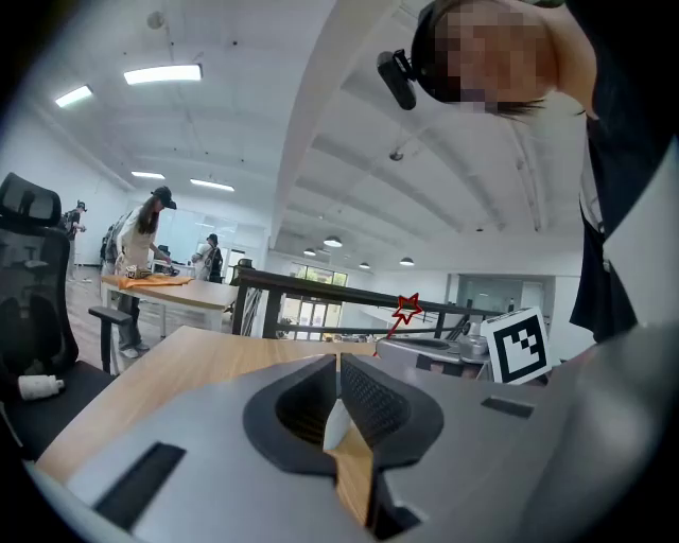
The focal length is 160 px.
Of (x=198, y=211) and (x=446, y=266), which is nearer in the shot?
(x=198, y=211)

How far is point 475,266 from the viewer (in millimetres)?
4486

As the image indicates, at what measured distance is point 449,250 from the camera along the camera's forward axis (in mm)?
5309

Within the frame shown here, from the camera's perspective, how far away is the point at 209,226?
393.9 cm

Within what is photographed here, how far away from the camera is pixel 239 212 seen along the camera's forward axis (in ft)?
14.464

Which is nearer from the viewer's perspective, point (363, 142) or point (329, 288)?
point (329, 288)

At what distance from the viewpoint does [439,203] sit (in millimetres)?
3929

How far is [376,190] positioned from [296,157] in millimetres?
3205

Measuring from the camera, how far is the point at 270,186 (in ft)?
14.633

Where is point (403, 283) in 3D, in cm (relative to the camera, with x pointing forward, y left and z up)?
(653.5, -277.1, -50.5)

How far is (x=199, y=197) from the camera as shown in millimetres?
3741

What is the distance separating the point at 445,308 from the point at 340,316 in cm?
593.5

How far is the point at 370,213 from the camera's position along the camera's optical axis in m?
5.008

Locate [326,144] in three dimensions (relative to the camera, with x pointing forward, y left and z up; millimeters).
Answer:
(2786, 252, 2619)

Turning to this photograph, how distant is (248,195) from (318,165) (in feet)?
8.340

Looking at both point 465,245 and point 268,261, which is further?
point 268,261

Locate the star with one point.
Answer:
(405, 311)

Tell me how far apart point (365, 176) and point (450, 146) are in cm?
189.7
